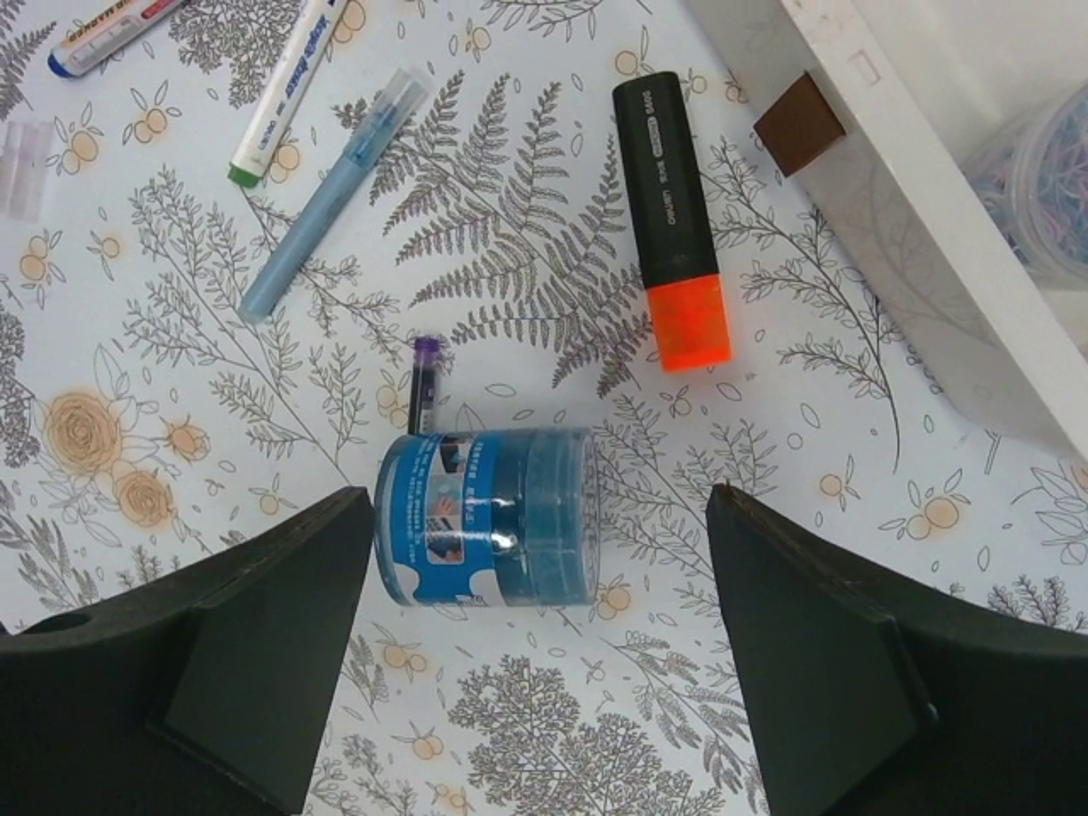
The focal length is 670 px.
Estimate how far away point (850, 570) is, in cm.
9.4
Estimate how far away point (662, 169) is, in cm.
23.6
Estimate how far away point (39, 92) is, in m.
0.283
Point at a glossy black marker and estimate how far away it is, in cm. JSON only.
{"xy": [672, 223], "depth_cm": 23.7}
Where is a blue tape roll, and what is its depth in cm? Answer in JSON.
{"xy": [485, 519], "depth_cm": 21.7}
